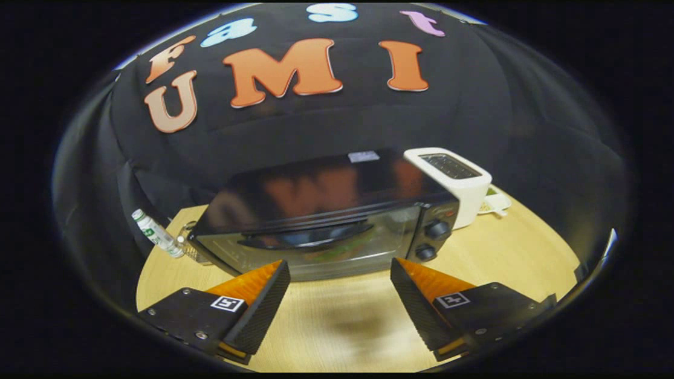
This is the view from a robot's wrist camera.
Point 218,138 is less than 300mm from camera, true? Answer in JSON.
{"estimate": false}
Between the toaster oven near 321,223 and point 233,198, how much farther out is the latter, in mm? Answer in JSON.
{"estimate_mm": 72}
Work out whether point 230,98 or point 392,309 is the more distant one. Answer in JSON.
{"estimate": "point 230,98"}
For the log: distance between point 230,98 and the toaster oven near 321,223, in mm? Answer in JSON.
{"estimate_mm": 599}
